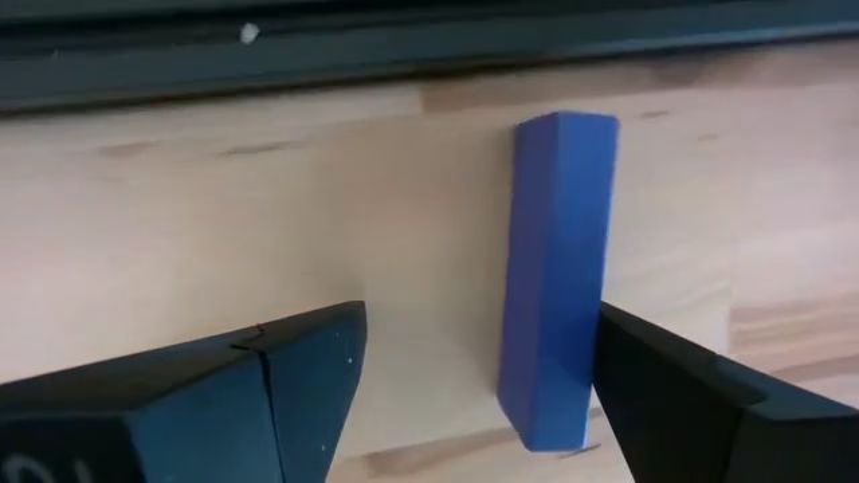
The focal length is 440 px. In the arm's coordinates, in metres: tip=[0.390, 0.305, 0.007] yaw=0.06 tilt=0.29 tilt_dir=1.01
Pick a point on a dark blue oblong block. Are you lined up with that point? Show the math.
Dark blue oblong block: at (556, 274)
Spot straight below the gripper: (467, 315)
Error right in the picture ≈ 0.014 m
Error up in the picture ≈ 0.015 m
Picture right, in the arm's axes = (cos(yaw), sin(yaw)) = (cos(0.06), sin(0.06)) = (0.998, 0.060)
Picture up, in the arm's axes = (-sin(yaw), cos(yaw)) = (-0.060, 0.998)
Move = error right * picture right + error up * picture up = 0.014 * (0.998, 0.060) + 0.015 * (-0.060, 0.998) = (0.013, 0.016) m
Goal = tip + move = (0.390, 0.305) + (0.013, 0.016) = (0.403, 0.321) m
Distance to move = sqrt(0.013^2 + 0.016^2) = 0.021 m
Lined up (within 0.02 m)? 0.021 >= 0.02, so no
